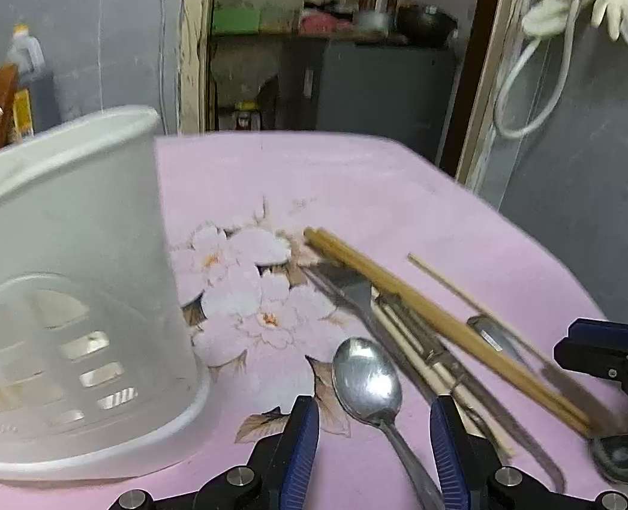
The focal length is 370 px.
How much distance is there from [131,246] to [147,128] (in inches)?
1.25

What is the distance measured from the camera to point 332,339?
19.9 centimetres

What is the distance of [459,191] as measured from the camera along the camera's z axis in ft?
1.228

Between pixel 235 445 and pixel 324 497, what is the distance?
4.4cm

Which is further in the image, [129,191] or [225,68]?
[225,68]

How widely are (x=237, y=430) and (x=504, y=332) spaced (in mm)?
168

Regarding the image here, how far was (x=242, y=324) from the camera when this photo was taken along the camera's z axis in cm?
20.0

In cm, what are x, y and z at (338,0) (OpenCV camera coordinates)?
(6.8, -138.6, 164.6)

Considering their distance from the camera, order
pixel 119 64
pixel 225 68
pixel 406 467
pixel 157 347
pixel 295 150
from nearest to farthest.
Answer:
pixel 157 347, pixel 406 467, pixel 295 150, pixel 119 64, pixel 225 68

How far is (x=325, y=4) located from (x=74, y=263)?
205.8cm

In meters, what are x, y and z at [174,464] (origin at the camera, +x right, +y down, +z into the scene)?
(-0.064, 0.086, 0.132)

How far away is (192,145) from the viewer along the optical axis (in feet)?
1.404

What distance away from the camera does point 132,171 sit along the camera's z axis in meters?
0.086

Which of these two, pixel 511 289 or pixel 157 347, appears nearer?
pixel 157 347

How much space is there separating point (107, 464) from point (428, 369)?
0.535ft

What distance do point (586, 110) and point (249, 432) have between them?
3.023ft

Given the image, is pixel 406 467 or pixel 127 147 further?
pixel 406 467

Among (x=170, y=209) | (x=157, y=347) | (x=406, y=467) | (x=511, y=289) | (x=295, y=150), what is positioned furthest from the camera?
(x=295, y=150)

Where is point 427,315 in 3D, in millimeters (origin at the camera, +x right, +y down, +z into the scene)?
(68, 36, 210)

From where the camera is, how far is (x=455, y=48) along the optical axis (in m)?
1.089

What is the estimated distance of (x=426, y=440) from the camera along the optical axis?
0.148 meters

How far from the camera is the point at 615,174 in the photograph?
588 mm

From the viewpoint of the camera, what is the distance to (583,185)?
0.685 meters
